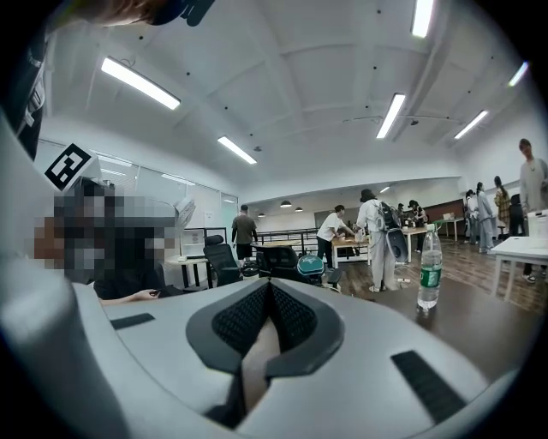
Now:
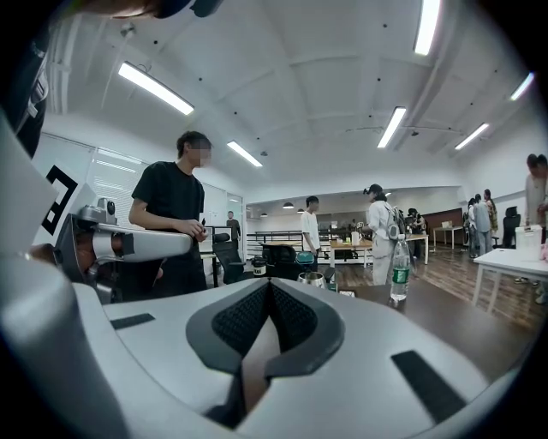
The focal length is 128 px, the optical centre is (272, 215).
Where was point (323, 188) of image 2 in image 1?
[321, 184]
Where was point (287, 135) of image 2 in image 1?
[281, 130]
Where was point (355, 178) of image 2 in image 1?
[354, 173]
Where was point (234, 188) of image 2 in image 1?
[228, 187]
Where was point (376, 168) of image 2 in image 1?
[375, 161]
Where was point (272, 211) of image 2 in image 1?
[270, 210]
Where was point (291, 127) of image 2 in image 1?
[285, 121]
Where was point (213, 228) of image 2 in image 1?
[205, 230]
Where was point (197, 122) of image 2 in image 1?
[186, 118]
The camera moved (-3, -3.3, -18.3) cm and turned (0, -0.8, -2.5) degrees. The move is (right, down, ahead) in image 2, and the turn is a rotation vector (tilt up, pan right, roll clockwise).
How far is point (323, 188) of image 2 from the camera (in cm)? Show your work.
Same point in image 1: (321, 184)
Lens distortion: small
Corrected for the turn = (321, 184) rotated by (0, 0.8, 2.5) degrees = (324, 186)
Shift in y = 186 − 188 = -2 px, too small to triangulate
Depth ≈ 379.5 cm
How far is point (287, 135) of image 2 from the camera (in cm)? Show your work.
Same point in image 1: (281, 130)
Lens distortion: too large to triangulate
Depth ≈ 328.8 cm
